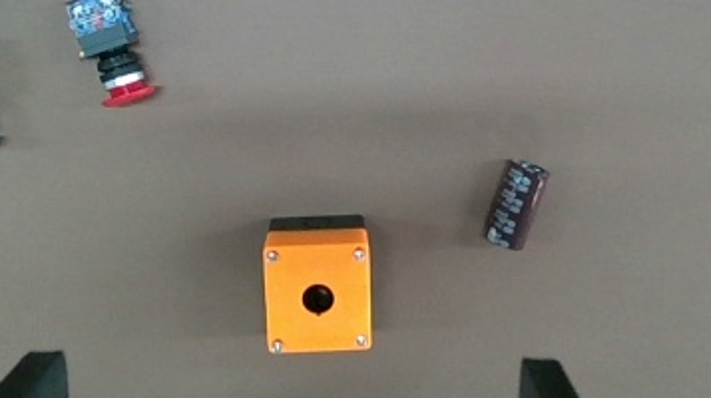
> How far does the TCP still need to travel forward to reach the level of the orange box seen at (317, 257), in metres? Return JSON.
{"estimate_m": 0.351}
